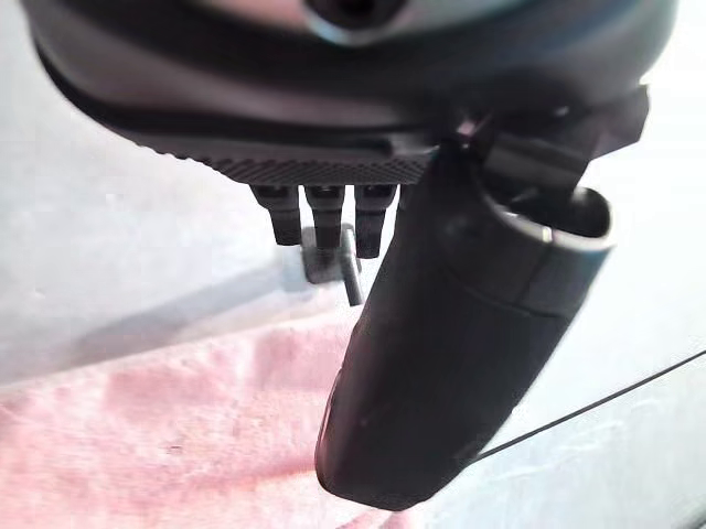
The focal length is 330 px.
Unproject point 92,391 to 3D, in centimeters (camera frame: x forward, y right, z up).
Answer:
(21.7, -17.1, -7.6)

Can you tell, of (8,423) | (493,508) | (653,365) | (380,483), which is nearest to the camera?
(380,483)

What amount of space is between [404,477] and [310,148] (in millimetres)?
70

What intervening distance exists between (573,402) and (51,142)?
575mm

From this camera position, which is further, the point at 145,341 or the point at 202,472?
the point at 145,341

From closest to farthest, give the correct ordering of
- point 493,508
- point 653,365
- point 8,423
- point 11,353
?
point 8,423, point 11,353, point 493,508, point 653,365

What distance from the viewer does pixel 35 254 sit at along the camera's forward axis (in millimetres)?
257

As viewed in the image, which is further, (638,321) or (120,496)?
(638,321)

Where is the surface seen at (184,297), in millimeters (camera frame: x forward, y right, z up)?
(284, -144, -18)

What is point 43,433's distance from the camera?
8.07 inches

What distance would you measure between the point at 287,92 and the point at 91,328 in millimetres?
296

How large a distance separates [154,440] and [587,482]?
0.449 m

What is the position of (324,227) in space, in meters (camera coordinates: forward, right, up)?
(0.193, -0.017, 0.028)

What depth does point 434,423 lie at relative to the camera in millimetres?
61

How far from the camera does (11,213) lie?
0.837ft

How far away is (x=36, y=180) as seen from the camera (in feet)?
0.863

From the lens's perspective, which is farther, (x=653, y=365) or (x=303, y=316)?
(x=653, y=365)

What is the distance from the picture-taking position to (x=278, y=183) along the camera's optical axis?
0.322 ft

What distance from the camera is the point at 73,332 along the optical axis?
0.844ft

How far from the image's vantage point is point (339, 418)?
75mm

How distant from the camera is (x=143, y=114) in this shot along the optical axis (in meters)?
0.060

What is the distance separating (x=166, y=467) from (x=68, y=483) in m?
0.053

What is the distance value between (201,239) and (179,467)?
176 mm
